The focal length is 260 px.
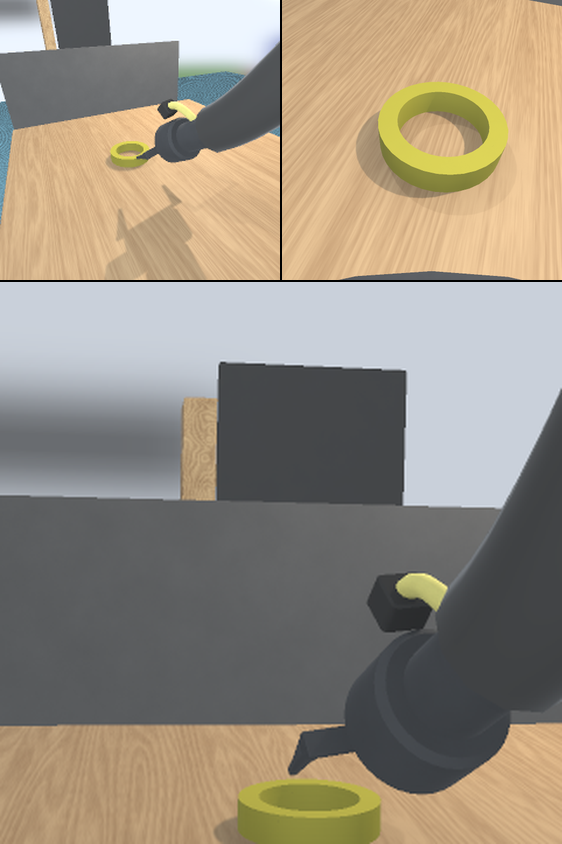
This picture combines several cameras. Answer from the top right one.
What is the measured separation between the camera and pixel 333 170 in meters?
0.204

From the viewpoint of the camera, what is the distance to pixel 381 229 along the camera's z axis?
0.175m

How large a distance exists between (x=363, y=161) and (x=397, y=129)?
0.039m

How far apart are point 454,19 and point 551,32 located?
0.149 metres

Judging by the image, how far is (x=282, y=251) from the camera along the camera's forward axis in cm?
16.3

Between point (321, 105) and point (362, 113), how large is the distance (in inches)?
1.59

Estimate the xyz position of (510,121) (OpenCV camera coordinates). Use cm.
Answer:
(8.7, -1.8, 25.2)

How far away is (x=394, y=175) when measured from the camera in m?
0.204

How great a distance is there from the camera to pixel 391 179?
20.2 centimetres

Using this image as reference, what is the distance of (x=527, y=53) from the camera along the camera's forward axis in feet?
1.125

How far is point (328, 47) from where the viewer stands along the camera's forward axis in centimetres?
32.5

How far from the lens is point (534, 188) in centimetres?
20.3

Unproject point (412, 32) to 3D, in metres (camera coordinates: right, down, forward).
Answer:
(-0.013, -0.151, 0.363)

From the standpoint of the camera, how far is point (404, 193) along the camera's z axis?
19.4 centimetres

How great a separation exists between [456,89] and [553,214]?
0.133 m

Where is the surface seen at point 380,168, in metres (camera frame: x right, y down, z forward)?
(-0.033, 0.023, 0.208)
